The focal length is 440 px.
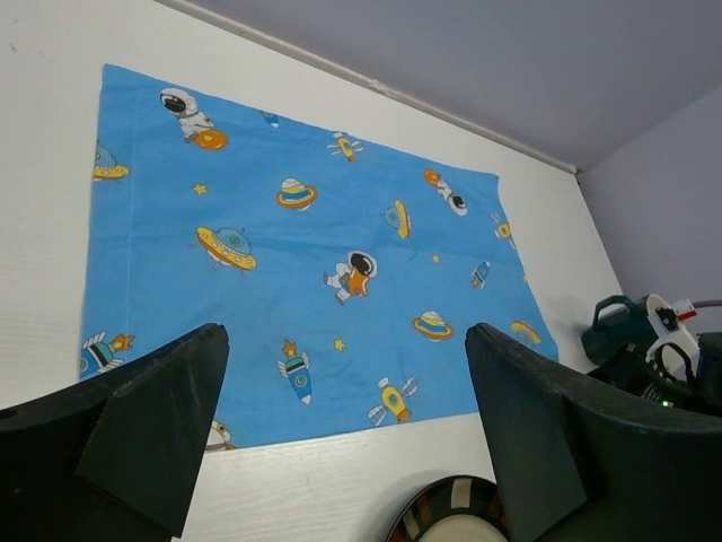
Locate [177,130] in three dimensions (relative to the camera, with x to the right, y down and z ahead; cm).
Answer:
(-18.3, -14.4, 42.9)

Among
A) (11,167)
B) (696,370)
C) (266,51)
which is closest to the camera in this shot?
(11,167)

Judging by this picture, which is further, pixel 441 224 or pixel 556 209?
pixel 556 209

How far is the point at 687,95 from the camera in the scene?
2.590ft

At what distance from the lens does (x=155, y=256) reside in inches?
14.24

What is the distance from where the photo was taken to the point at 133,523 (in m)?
0.089

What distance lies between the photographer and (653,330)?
0.524 meters

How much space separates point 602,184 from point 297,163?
2.331ft

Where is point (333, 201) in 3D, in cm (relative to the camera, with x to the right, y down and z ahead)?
(-3.5, -8.5, 49.8)

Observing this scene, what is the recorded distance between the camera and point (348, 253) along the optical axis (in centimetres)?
47.6

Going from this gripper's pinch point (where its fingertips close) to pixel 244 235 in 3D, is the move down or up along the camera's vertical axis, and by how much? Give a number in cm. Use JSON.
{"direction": "up", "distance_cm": 5.6}

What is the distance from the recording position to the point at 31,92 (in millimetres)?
369

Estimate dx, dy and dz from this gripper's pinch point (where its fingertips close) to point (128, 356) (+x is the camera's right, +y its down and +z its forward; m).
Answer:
(-0.167, 0.041, 0.171)

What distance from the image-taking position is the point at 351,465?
0.378 metres

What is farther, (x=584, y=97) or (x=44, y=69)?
(x=584, y=97)

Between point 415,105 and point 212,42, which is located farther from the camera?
point 415,105

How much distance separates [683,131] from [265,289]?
82.0 centimetres

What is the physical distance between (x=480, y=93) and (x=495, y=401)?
74.0 centimetres

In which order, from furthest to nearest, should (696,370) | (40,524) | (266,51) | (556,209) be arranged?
(556,209), (266,51), (696,370), (40,524)

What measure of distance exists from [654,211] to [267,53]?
0.738 metres

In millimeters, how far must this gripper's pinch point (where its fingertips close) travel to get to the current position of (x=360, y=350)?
289

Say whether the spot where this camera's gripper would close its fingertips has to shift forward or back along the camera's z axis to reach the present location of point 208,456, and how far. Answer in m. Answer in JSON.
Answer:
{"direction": "forward", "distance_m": 0.173}

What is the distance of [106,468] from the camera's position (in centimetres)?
7.9

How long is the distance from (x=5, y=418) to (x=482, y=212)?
645 mm

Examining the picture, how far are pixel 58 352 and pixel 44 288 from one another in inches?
1.92

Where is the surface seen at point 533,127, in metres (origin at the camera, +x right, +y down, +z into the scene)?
(0.328, -0.292, 0.854)

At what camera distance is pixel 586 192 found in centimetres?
94.0
